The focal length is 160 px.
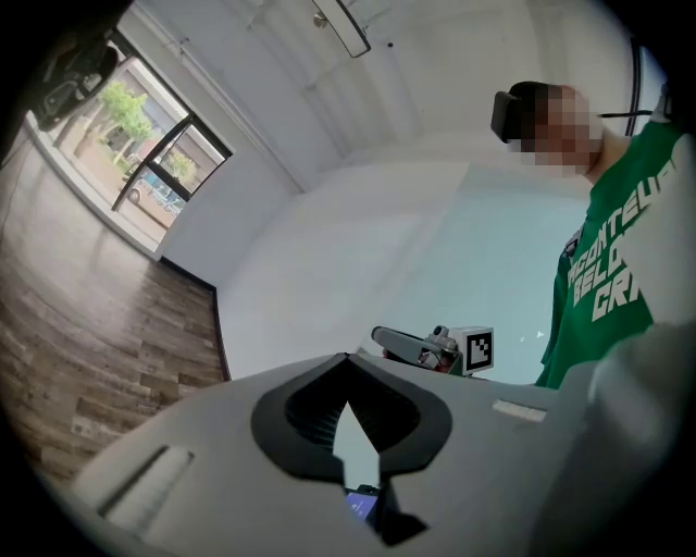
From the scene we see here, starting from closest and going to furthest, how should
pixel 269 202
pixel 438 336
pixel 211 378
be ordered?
1. pixel 438 336
2. pixel 211 378
3. pixel 269 202

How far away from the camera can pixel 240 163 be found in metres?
1.754

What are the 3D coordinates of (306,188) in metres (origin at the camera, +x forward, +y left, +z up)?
(2.310, 0.642, 1.318)

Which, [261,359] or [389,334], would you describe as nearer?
[389,334]

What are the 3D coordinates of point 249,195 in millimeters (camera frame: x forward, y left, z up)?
(1985, 1388, 1122)

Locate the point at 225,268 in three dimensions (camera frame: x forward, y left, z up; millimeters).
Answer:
(2104, 1809, 97)

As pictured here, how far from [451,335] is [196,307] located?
233.9cm

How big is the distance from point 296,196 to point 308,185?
0.253 meters

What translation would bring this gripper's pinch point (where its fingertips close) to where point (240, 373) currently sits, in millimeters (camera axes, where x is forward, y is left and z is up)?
(888, 814, -692)

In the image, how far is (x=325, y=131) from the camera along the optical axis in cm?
214.5

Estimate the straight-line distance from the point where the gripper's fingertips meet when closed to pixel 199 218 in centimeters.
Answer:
265.1

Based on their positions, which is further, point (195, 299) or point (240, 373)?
point (195, 299)

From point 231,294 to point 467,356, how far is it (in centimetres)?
222.7

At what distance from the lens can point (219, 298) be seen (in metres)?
1.892

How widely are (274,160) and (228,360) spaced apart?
8.369 ft

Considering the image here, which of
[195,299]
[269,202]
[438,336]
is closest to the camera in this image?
[438,336]

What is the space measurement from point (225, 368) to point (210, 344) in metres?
0.340

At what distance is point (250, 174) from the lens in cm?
189.0

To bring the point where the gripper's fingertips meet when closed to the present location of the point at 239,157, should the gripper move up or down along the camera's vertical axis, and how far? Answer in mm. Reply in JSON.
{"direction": "up", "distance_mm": 1653}

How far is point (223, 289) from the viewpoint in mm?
1960

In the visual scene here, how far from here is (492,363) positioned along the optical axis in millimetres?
163

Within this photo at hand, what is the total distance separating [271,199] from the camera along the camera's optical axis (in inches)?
86.09

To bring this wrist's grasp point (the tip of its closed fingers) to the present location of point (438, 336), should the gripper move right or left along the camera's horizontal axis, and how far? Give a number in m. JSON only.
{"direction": "right", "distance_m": 0.128}

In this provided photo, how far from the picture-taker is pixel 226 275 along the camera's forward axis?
2.144 m

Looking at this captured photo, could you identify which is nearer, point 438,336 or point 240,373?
point 438,336

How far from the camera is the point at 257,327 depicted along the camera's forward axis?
1175mm

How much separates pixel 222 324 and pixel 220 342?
23.7 cm
